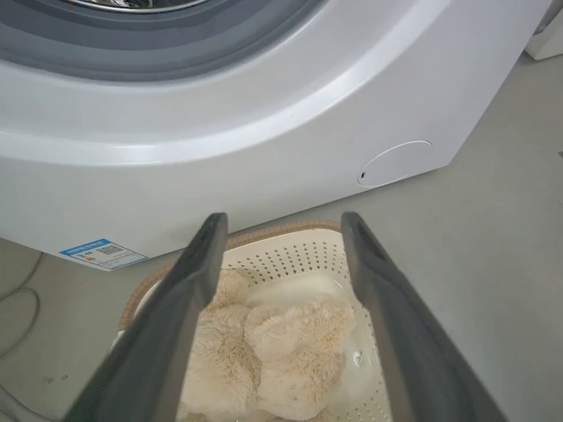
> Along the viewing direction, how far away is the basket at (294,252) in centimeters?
From where the picture was taken, the basket at (294,252) is about 37.4 centimeters away.
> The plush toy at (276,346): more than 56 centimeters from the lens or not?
No.
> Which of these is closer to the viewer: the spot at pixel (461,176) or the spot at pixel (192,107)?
Comparing how far the spot at pixel (461,176) and the spot at pixel (192,107) are from the camera, the nearer is the spot at pixel (192,107).
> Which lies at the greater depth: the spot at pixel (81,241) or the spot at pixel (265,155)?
Comparing how far the spot at pixel (81,241) and the spot at pixel (265,155) are from the camera, the farther is the spot at pixel (81,241).
